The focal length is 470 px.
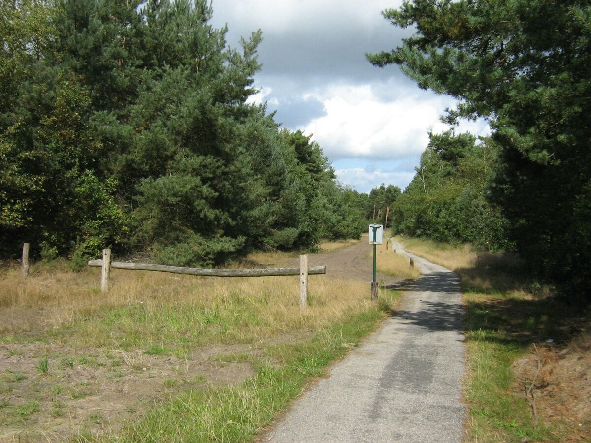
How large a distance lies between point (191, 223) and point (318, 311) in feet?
40.2

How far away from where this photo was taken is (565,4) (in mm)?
7234

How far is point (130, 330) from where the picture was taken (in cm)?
906

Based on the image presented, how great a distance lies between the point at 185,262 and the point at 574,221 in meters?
14.3

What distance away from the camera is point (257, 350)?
7.91 meters

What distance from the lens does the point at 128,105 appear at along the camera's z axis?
2141 centimetres

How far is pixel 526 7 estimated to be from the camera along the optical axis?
24.3 ft

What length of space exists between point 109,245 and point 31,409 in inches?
647

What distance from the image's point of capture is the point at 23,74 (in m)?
17.3

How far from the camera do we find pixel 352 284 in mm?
15391

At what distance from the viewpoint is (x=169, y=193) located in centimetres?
1875

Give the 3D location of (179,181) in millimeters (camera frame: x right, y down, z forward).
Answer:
(-4673, -1590, 18844)

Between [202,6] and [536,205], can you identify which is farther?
[202,6]

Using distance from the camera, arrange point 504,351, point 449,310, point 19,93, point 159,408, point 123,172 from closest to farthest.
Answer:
point 159,408 → point 504,351 → point 449,310 → point 19,93 → point 123,172

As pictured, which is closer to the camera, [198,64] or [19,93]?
[19,93]

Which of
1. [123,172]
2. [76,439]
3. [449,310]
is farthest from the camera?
[123,172]

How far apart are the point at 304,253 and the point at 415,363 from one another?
31860 millimetres

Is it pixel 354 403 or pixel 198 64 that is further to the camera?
pixel 198 64

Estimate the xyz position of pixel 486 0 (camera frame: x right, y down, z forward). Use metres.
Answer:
(3.41, -3.95, 8.38)

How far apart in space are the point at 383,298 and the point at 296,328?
3907 millimetres

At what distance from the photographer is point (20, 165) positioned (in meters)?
16.2

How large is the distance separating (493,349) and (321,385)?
356 centimetres

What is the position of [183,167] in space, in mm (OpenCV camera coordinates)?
(-4648, -2257, 19484)
